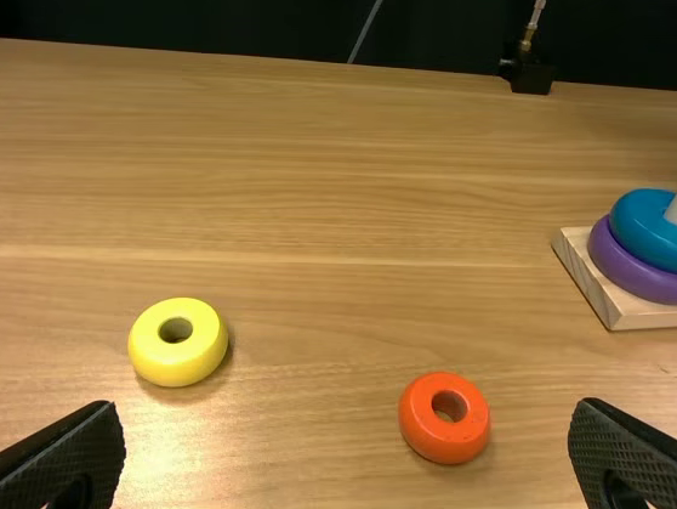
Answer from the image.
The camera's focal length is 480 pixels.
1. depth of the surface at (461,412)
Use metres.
0.219 metres
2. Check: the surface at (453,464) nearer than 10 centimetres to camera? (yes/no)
no
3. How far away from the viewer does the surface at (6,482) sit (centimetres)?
6.1 centimetres
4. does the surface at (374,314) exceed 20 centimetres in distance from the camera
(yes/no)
yes
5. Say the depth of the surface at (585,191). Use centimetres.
41.1 centimetres
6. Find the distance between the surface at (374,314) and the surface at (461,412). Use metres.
0.082 metres
